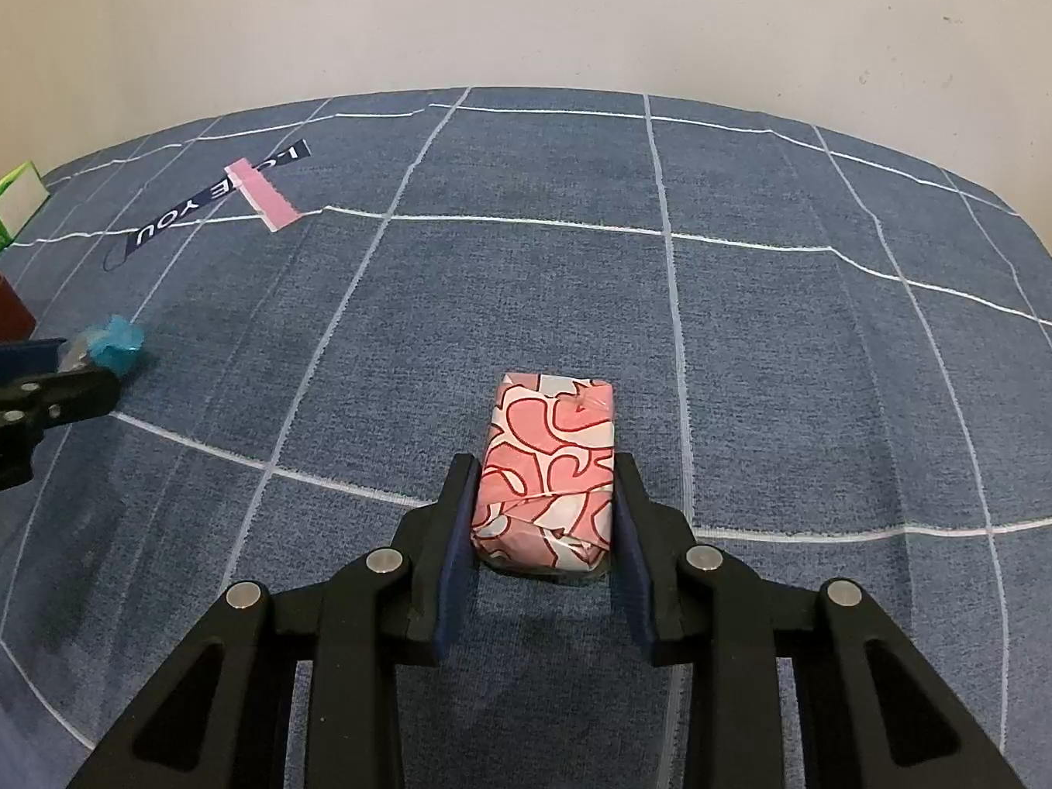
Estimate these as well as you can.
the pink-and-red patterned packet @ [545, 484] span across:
0.030 m
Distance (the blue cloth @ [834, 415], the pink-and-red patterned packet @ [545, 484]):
0.104 m
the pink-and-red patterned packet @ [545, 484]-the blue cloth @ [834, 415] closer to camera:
the pink-and-red patterned packet
